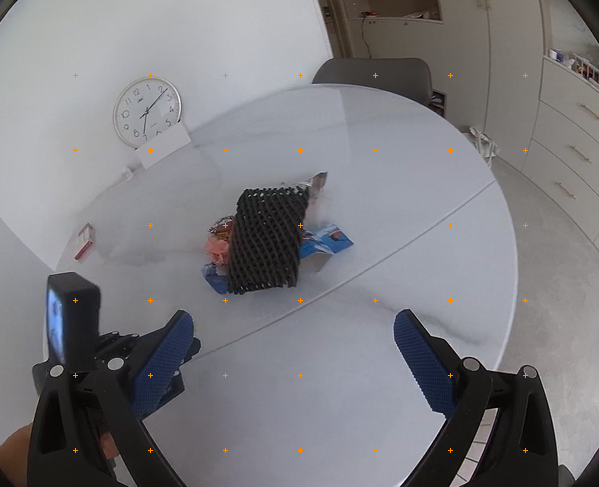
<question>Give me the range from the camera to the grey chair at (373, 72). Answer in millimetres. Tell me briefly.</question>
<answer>The grey chair at (373, 72) sits 680 mm from the camera.</answer>
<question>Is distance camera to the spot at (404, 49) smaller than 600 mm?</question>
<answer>nope</answer>
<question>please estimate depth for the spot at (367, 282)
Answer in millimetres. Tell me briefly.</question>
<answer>The depth of the spot at (367, 282) is 279 mm.</answer>
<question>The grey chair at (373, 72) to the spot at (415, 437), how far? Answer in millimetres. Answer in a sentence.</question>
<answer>Measured point to point, the grey chair at (373, 72) and the spot at (415, 437) are 956 mm apart.</answer>
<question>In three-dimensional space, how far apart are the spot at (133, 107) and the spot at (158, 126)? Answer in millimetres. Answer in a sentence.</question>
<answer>The direct distance between the spot at (133, 107) and the spot at (158, 126) works out to 124 mm.</answer>
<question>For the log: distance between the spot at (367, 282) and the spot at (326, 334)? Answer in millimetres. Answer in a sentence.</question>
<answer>The actual distance between the spot at (367, 282) and the spot at (326, 334) is close to 78 mm.</answer>
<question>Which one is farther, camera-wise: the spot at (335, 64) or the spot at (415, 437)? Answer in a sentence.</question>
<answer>Looking at the spot at (335, 64) and the spot at (415, 437), the one further back is the spot at (335, 64).</answer>
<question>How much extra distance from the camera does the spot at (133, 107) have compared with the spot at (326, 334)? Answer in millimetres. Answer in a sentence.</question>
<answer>The offset in depth of the spot at (133, 107) relative to the spot at (326, 334) is 329 mm.</answer>
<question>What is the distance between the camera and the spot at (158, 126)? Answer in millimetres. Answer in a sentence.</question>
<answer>By my estimate, the spot at (158, 126) is 651 mm from the camera.</answer>
